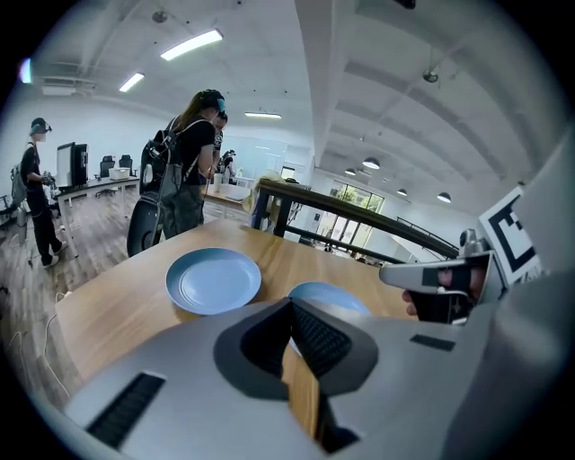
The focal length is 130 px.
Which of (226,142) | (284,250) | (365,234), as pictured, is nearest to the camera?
(284,250)

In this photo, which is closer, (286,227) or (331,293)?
(331,293)

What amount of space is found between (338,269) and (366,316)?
525mm

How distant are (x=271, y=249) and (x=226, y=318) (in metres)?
0.499

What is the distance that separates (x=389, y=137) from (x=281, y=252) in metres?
4.734

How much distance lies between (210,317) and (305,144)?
515.9 centimetres

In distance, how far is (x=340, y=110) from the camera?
9.036 feet

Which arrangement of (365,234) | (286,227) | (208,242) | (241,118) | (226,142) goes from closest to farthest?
(208,242), (286,227), (241,118), (226,142), (365,234)

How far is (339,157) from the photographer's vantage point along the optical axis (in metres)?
5.178

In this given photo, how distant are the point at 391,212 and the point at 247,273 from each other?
7108 mm

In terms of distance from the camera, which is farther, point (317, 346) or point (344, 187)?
point (344, 187)

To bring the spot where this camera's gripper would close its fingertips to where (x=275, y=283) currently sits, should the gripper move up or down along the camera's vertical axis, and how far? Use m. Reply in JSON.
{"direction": "down", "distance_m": 0.105}

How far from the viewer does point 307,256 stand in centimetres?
59.2

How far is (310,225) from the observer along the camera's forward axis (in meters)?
5.269

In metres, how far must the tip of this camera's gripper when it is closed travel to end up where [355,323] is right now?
0.056

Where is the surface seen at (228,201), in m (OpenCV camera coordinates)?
(-0.507, -0.256, 1.105)

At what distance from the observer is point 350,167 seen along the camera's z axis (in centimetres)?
523.5

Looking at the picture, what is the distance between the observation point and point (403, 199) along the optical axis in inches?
202.65

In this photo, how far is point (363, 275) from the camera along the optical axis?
1.797 ft

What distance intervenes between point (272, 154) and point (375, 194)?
15.679 feet

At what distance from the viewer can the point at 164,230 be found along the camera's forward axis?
2.769 feet

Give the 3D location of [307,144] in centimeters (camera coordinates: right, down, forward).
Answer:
(70.5, -299.8, 415.9)

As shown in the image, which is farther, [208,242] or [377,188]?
[377,188]

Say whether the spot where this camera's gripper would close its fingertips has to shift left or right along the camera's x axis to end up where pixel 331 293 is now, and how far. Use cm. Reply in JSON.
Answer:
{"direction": "right", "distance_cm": 12.6}

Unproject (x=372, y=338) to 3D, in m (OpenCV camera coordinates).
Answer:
(0.040, 0.051, 0.048)

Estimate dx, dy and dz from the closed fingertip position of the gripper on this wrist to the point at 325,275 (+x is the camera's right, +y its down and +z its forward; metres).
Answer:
(0.139, 0.116, 0.382)

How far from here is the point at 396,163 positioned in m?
3.886
